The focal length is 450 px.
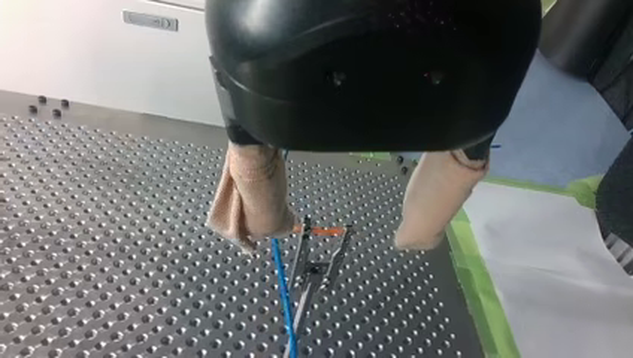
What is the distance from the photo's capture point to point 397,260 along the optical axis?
531mm

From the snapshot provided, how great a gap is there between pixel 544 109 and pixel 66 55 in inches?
41.32

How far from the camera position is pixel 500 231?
63.3cm

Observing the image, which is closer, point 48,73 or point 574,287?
point 574,287

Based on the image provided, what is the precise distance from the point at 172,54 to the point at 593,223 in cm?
90.9

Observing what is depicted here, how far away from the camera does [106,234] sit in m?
0.47

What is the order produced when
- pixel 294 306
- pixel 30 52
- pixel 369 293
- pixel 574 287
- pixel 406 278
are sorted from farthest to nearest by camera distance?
pixel 30 52
pixel 574 287
pixel 406 278
pixel 369 293
pixel 294 306

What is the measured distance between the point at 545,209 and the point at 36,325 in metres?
0.69

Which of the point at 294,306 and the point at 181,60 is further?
the point at 181,60

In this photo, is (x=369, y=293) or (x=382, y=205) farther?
(x=382, y=205)

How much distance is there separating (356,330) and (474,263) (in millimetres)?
200

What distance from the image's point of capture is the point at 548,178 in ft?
2.64

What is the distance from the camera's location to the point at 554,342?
487mm

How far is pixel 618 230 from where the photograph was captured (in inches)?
27.75

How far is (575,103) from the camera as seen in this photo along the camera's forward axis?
1.01m

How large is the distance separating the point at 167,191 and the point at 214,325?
0.20 m

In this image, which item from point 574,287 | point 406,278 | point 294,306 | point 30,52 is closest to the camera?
point 294,306

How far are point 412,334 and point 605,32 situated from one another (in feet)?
3.13

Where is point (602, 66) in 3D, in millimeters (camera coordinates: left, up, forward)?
(-658, 297, 1066)

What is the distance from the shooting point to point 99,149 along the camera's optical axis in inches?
22.54

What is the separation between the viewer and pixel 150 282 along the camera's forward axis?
16.81 inches

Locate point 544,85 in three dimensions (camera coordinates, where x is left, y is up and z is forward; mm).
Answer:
(-509, 246, 1042)

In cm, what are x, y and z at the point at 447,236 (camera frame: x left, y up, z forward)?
(-16.4, -5.7, 59.2)
